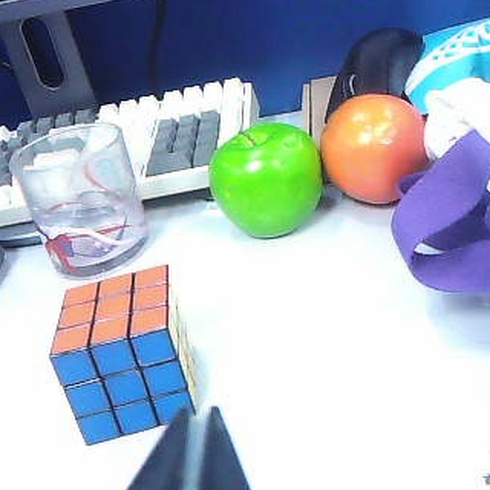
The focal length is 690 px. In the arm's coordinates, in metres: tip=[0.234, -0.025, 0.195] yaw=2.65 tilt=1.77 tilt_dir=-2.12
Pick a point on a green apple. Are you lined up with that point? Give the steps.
Green apple: at (265, 178)
Spot straight below the gripper: below the image
Error right in the image ≈ -0.020 m
Error up in the image ≈ 0.352 m
Image right, in the arm's axes = (cos(yaw), sin(yaw)) = (cos(2.65), sin(2.65)) = (-0.882, 0.472)
Image up, in the arm's axes = (-sin(yaw), cos(yaw)) = (-0.472, -0.882)
Move = error right * image right + error up * image up = -0.020 * (-0.882, 0.472) + 0.352 * (-0.472, -0.882) = (-0.149, -0.320) m
Target = tip + move = (0.234, -0.025) + (-0.149, -0.320) = (0.085, -0.345) m
Distance to move = sqrt((-0.149)^2 + (-0.320)^2) = 0.353 m
Lined up (within 0.02 m)? 0.353 >= 0.02, so no
